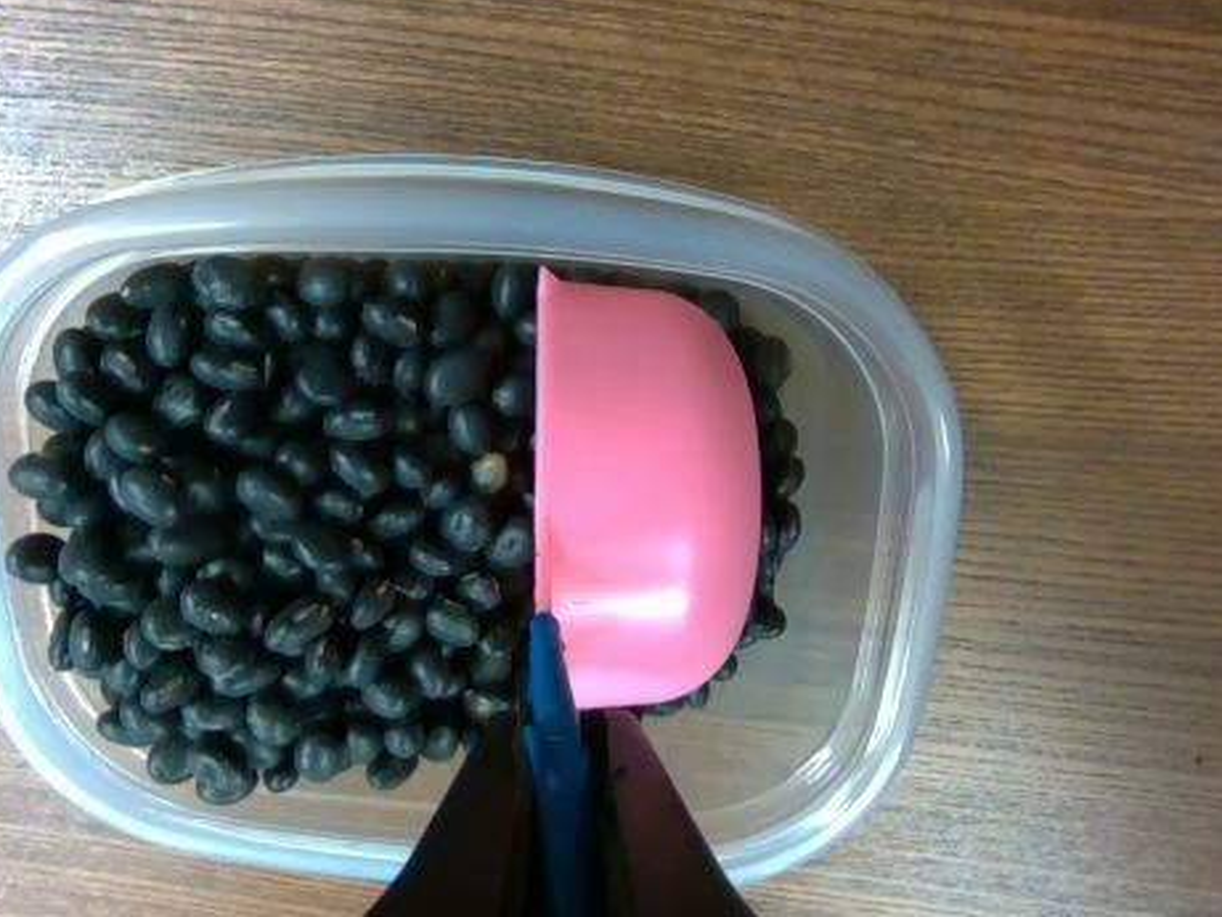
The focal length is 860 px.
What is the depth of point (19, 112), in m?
0.191
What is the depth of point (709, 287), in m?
0.148
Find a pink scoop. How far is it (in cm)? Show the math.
Position in the image: (648, 483)
Edges: (648, 292), (648, 701)
Apparent span = 701 − 292 = 409 px
Physical span ≈ 6.2 cm
Depth = focal length × physical span / apparent span = 860 × 6.2 / 409 = 13.0 cm
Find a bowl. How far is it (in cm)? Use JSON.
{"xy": [777, 730], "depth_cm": 22.3}
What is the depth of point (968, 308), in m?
0.193
